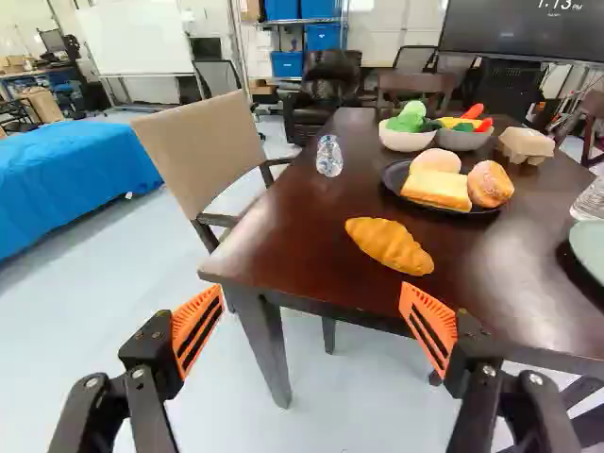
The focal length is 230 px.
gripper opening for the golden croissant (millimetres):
63
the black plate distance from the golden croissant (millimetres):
279
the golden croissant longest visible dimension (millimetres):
136
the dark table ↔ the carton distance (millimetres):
674
